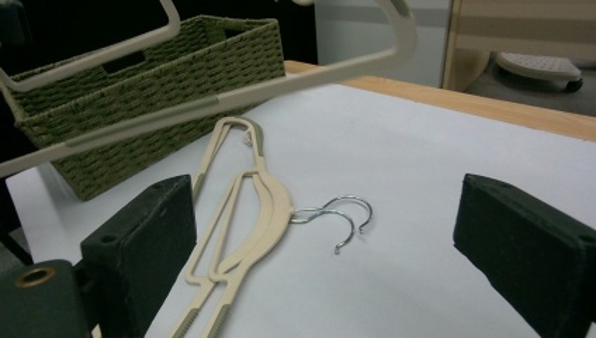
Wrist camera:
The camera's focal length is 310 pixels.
Question: Could you estimate how much farther the spot at (554, 106) is from the camera than the spot at (561, 195)? Tell me briefly.
Answer: Something like 1.145m.

Question: Is it the spot at (575, 41) or the spot at (485, 203) that's farther from the camera? Tell me briefly.
Answer: I'd go with the spot at (575, 41).

Question: Estimate how far from the lens the spot at (70, 255) is. Tell me briefly.
Answer: The spot at (70, 255) sits about 0.327m away.

